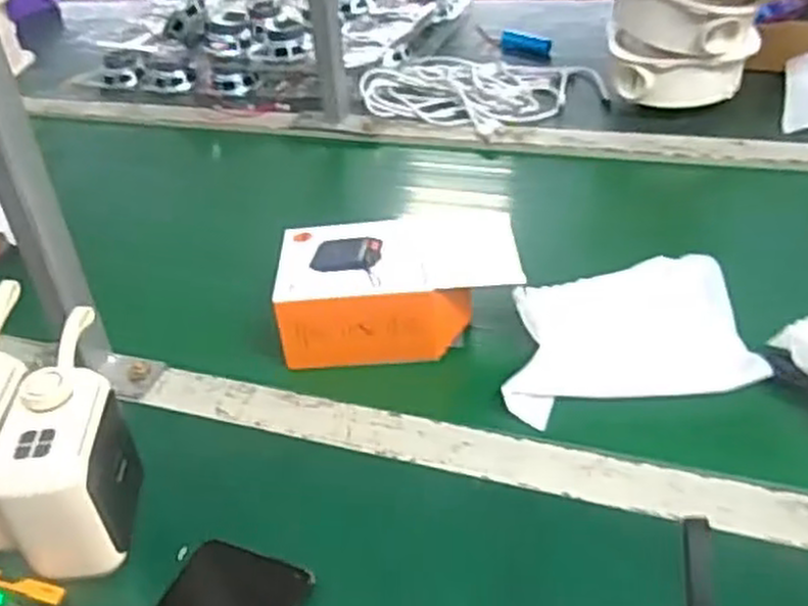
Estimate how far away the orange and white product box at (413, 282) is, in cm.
58.2
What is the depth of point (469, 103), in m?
0.86
